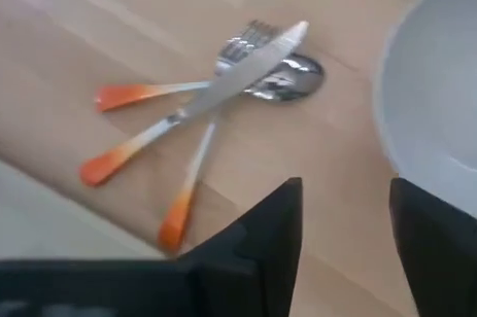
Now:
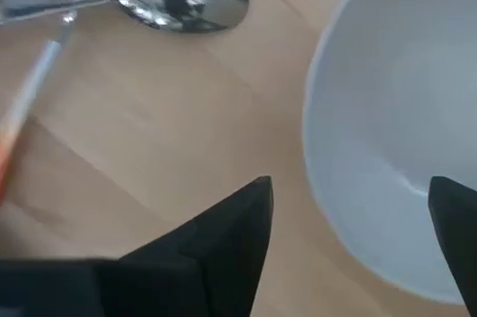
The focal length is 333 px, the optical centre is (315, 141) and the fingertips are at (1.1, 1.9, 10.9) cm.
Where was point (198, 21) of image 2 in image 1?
[289, 92]
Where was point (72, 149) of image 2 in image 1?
[225, 196]
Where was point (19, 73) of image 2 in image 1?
[191, 151]
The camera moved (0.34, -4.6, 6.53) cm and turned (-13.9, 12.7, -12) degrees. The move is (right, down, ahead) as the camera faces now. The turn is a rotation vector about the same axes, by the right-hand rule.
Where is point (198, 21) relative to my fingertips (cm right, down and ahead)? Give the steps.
Match in image 1: (289, 92)
Lens distortion: small
With the camera's turn undone = (289, 92) rotated by (13.9, -12.7, 12) degrees = (229, -12)
Shift in y = -12 - 21 = -33 px
Pixels from centre = -12 - 141 = -153 px
Depth = (focal length * move down - pixels from centre * move ahead) / shift = (333 * (-4.6) - (-153) * 6.53) / (-33) = (-1531.8 - (-999.09)) / (-33) = -532.71 / (-33) = 16.1 cm
Right of the camera = (x - centre x) * depth / focal length = (198 - 315) * 16.1 / 333 = -5.7 cm
Down from the camera = (y - centre y) * depth / focal length = (21 - 141) * 16.1 / 333 = -5.8 cm
From the fingertips = (right, down, depth) - fingertips = (-5.7, -5.8, 16.1) - (1.1, 1.9, 10.9) = (-6.8, -7.7, 5.2) cm
If I closed now, would that point be between the fingertips? no
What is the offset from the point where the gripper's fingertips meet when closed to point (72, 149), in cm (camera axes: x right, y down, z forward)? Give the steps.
Match in image 1: (225, 196)
Lens distortion: small
With the camera's turn undone = (225, 196) rotated by (13.9, -12.7, 12) degrees = (138, 86)
Shift in x = 138 - 72 = 66 px
Pixels from centre = 138 - 315 = -177 px
Depth = (focal length * move right - pixels from centre * move ahead) / shift = (333 * 0.34 - (-177) * 6.53) / 66 = (113.22 - (-1155.81)) / 66 = 1269.03 / 66 = 19.2 cm
Right of the camera: about -14.2 cm
Down from the camera: about 0.5 cm
From the fingertips = (right, down, depth) - fingertips = (-14.2, 0.5, 19.2) - (1.1, 1.9, 10.9) = (-15.3, -1.4, 8.3) cm
If I closed now, would that point be between the fingertips? no
